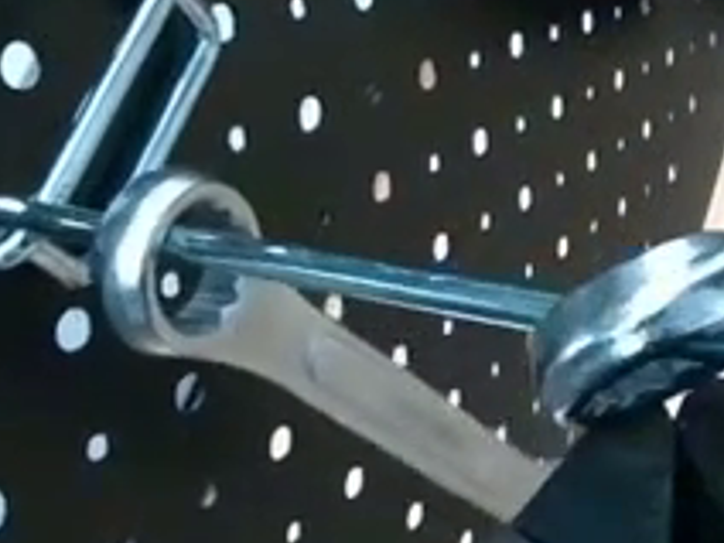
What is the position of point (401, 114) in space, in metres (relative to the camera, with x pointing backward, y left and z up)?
(-0.244, -0.009, 0.034)

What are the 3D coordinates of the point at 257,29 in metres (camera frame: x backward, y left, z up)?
(-0.210, 0.018, 0.045)

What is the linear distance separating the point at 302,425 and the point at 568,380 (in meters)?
0.130

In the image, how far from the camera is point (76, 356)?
7.34 inches

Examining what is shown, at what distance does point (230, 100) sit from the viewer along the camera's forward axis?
20.8 centimetres

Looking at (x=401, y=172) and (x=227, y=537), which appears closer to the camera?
(x=227, y=537)

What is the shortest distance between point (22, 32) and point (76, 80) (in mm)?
11

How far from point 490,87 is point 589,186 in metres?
0.054

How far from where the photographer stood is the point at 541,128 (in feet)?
0.931

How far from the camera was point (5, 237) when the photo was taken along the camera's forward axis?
16.6 centimetres

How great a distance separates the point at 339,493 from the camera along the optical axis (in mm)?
235

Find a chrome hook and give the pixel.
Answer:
(602, 291)

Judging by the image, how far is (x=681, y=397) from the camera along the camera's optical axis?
3.87 inches

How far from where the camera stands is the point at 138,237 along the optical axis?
0.148 metres

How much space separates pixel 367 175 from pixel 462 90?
37mm

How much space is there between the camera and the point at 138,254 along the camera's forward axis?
0.148m
